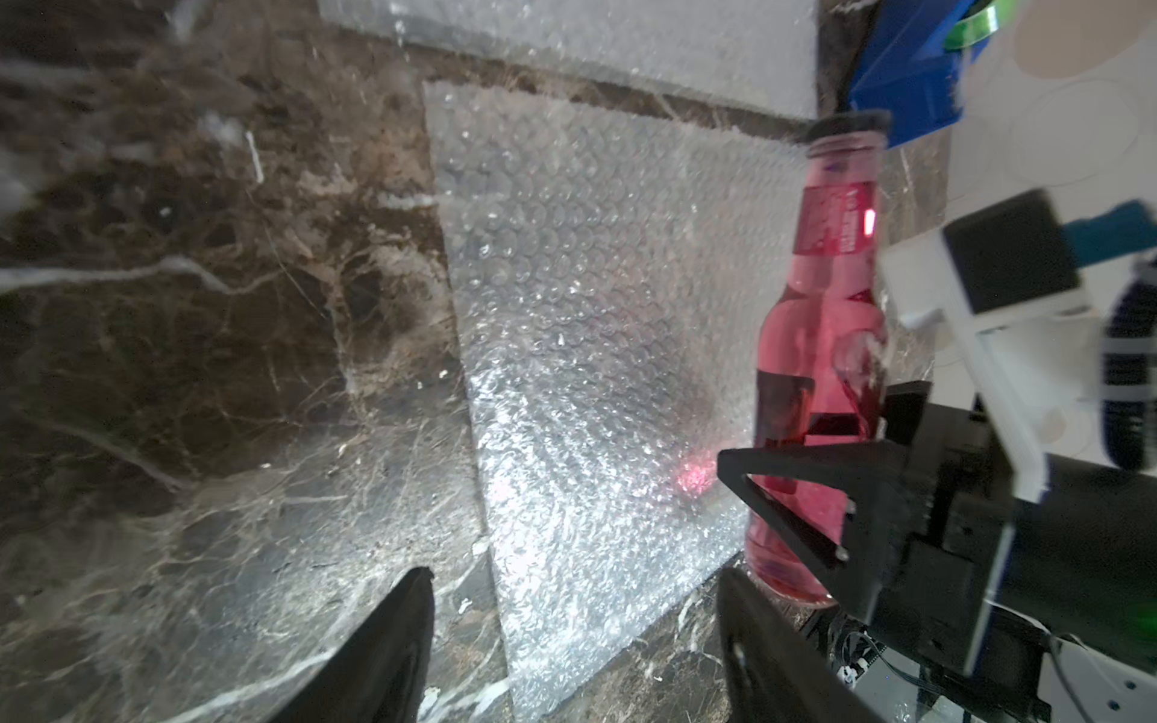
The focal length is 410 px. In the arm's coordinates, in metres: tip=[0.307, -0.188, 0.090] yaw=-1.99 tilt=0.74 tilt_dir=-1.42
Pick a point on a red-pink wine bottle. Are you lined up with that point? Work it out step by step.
Red-pink wine bottle: pixel (821, 350)
Going straight down, the gripper lands at: (451, 484)
Offset right in the image ≈ 0.144 m
Offset up in the image ≈ 0.046 m
Image right, in the arm's axes = (cos(yaw), sin(yaw)) = (cos(-1.99), sin(-1.99)) = (-0.407, -0.913)
Image up, in the arm's axes = (-sin(yaw), cos(yaw)) = (0.913, -0.407)
Move = offset right × image right + offset up × image up = 0.144 × (-0.407, -0.913) + 0.046 × (0.913, -0.407) = (-0.017, -0.150) m
Target = tip + move = (0.307, -0.188) + (-0.017, -0.150) = (0.290, -0.338) m
Length of the move = √((-0.017)² + (-0.150)²) = 0.151 m
Lined up (within 0.02 m)? 0.151 ≥ 0.02, so no
